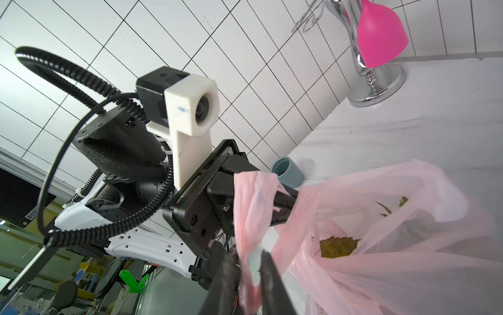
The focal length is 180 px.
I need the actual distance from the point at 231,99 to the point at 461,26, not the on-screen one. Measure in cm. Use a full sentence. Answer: In the real scene, the point at 231,99 and the point at 461,26 are separated by 58.3 cm, point to point.
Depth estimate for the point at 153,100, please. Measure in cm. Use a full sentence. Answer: Looking through the camera, the point at 153,100 is about 11.7 cm away.
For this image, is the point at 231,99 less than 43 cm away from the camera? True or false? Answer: false
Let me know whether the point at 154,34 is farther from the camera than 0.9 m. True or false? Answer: false
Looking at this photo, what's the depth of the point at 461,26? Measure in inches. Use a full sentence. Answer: The point at 461,26 appears at a camera distance of 17.1 in.
